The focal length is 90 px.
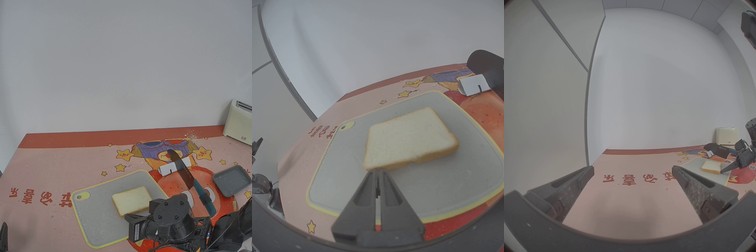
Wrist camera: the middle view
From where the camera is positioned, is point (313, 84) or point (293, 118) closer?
point (293, 118)

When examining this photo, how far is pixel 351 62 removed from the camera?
44.2 cm

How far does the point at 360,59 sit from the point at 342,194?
537mm

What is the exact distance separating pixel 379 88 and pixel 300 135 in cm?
45.7

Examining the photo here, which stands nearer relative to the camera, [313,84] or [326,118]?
[326,118]

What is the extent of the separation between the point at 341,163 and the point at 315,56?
2.473 feet

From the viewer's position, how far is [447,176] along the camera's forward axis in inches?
2.57

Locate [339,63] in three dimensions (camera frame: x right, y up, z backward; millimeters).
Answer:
(-233, 375, -471)

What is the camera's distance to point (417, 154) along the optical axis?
8.4 cm

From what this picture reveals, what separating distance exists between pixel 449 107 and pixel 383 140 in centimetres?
11.4

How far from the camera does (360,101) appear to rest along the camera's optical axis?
0.341 m

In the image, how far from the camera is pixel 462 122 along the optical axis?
0.093 m

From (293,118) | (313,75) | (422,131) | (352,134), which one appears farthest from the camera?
(313,75)

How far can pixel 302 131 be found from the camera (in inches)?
15.94

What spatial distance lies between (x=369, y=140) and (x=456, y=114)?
0.422 feet

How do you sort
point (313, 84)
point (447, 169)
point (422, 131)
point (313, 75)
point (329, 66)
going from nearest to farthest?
point (447, 169), point (422, 131), point (329, 66), point (313, 75), point (313, 84)

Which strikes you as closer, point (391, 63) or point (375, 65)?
point (391, 63)

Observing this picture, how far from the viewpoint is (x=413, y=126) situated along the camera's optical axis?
11.3 centimetres

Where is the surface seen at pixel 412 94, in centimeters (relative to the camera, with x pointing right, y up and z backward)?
(8.2, 7.4, -20.8)

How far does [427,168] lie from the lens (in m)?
0.079

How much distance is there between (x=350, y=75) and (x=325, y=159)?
0.514 m

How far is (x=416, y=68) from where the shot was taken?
1.148 feet

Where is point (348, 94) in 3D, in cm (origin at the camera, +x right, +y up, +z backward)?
(-18.8, 20.4, -56.4)
